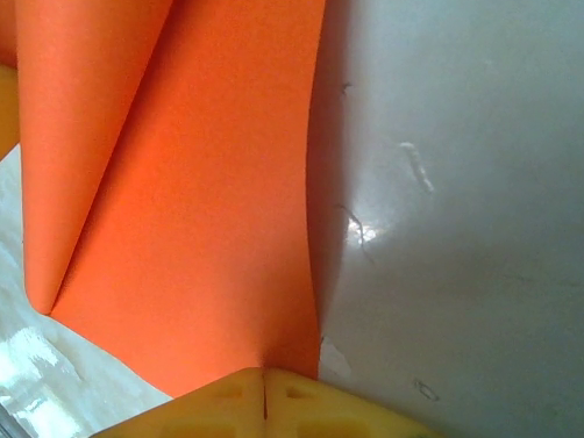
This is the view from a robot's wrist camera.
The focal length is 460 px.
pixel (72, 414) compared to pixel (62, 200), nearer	Pixel (62, 200)
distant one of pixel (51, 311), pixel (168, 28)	Pixel (51, 311)
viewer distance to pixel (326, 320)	0.079 m
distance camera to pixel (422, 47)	0.056 m
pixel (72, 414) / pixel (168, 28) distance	0.157 m
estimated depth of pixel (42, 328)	0.160 m
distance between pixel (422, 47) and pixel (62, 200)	0.073 m
